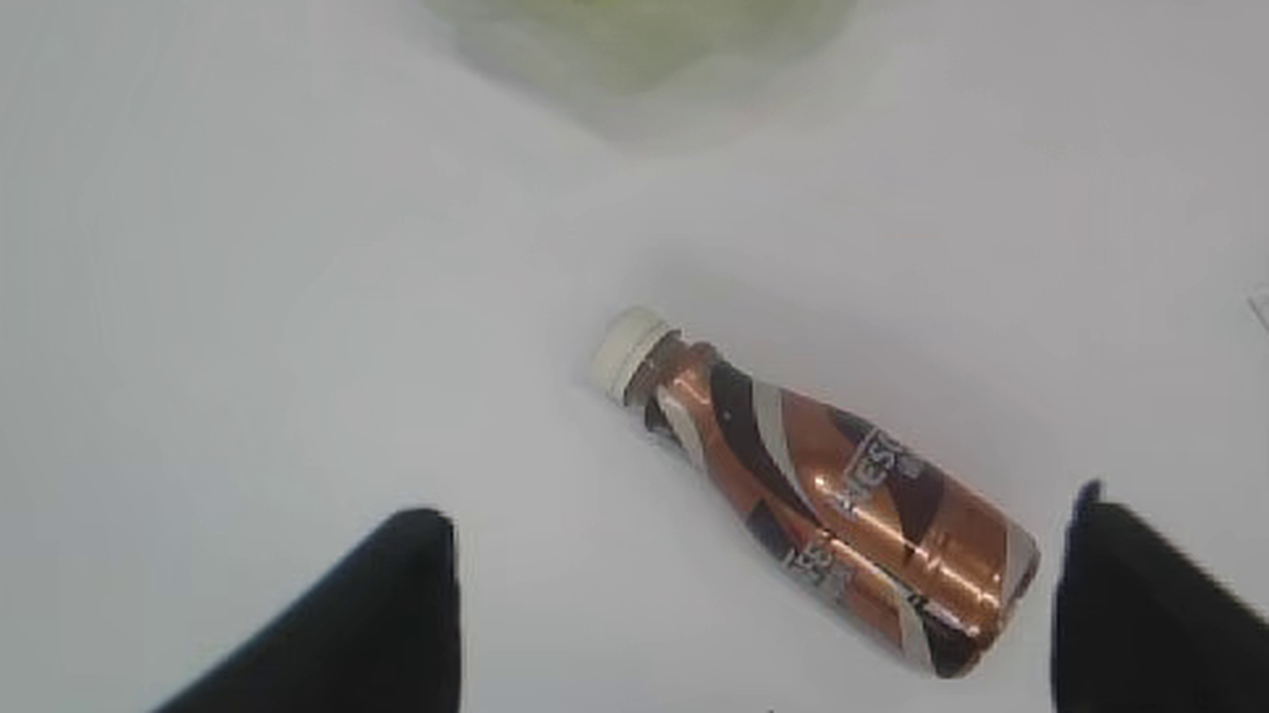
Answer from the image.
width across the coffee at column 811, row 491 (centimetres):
5.3
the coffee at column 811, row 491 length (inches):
6.4
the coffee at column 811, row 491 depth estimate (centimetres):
42.2
